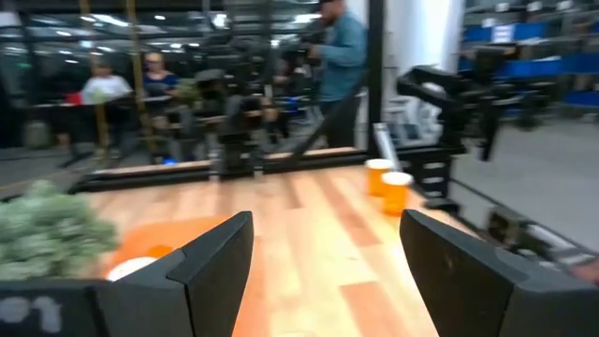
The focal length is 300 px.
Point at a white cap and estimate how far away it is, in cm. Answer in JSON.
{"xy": [394, 178], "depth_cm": 52.8}
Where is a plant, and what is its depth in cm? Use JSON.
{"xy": [54, 235], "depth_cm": 29.7}
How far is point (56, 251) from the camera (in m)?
0.288
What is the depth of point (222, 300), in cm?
7.8
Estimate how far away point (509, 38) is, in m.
4.200
